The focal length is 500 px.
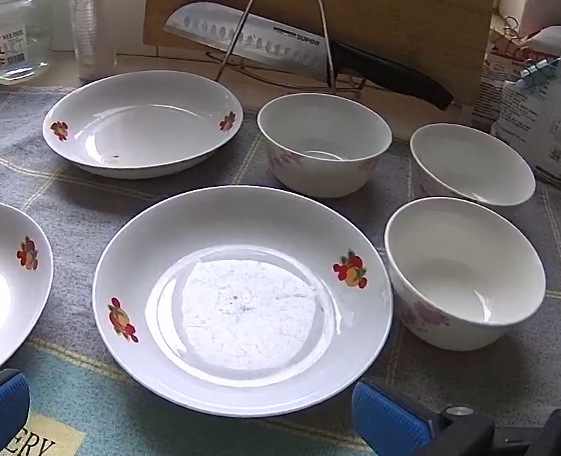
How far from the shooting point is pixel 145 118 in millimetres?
479

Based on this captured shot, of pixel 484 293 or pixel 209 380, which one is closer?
pixel 209 380

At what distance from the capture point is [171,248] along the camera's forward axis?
1.117 feet

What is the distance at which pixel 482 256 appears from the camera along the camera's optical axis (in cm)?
34.2

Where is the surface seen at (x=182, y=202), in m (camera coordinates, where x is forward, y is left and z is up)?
(0.351, 0.069, 0.018)

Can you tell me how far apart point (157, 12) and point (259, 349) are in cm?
38.1

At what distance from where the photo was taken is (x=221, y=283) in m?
0.33

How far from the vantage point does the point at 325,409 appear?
0.903ft

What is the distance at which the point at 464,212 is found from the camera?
343mm

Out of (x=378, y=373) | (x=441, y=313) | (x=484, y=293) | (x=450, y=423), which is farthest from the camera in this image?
(x=484, y=293)

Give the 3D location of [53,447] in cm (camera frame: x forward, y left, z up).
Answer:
(23.5, 12.1, -12.0)

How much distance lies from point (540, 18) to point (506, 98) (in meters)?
0.13

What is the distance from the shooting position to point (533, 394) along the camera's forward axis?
0.29m

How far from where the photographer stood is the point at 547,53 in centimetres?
47.2

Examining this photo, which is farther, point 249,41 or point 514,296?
point 249,41

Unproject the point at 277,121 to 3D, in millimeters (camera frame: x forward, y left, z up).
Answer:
(430, 1, 92)

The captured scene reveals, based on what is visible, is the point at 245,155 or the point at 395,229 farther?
the point at 245,155

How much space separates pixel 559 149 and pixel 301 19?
28.7cm

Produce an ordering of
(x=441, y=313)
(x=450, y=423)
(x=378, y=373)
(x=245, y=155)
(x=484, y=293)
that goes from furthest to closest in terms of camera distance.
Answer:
(x=245, y=155), (x=484, y=293), (x=378, y=373), (x=441, y=313), (x=450, y=423)

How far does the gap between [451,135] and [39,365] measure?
376 mm

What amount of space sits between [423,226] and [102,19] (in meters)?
0.43

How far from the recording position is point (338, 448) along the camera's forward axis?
0.26 m

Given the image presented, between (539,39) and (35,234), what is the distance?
525 millimetres
